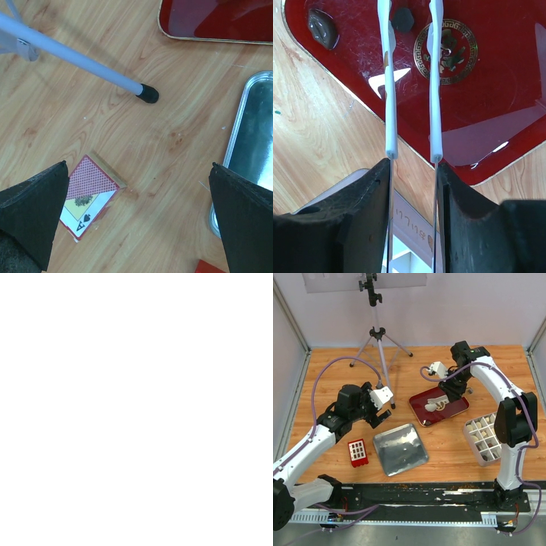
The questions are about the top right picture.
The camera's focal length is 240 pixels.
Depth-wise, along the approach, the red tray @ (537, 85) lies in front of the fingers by 9.4 centimetres.
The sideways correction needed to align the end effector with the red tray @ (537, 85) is 10.9 centimetres right.
